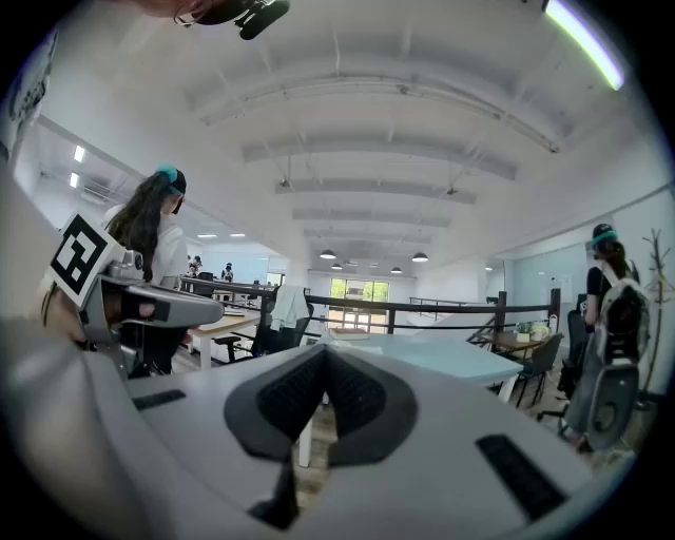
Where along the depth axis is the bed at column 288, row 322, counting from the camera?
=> This photo doesn't show any bed.
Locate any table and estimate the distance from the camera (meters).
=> column 444, row 354, 0.8 m
